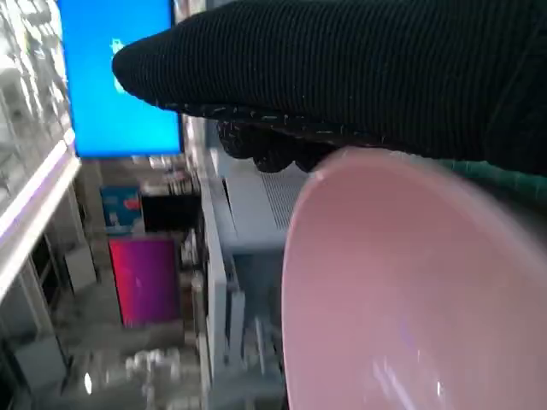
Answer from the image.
**Question:** Find the glove. Give the pixel, then the depth in centimeters.
**Answer:** (342, 68), 5.2 centimeters

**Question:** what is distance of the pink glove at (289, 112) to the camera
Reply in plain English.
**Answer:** I can't answer that: there isn't a pink glove in the photo.

**Question:** Is the camera closer to the spot at (371, 358) than to the spot at (338, 54)? (Y/N)
**Answer:** N

